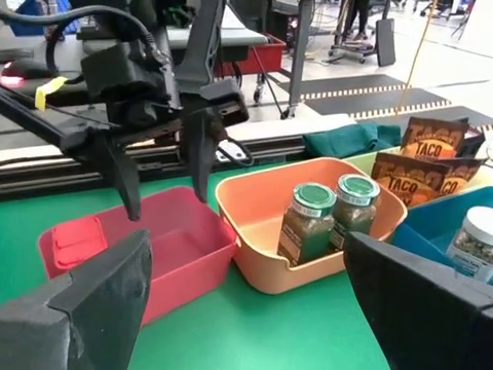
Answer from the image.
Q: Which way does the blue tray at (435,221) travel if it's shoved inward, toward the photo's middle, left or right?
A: left
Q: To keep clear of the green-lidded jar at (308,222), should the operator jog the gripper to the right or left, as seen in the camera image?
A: left
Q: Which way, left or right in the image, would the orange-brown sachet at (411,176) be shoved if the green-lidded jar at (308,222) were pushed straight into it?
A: right
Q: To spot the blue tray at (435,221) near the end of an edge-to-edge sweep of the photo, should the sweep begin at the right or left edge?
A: left
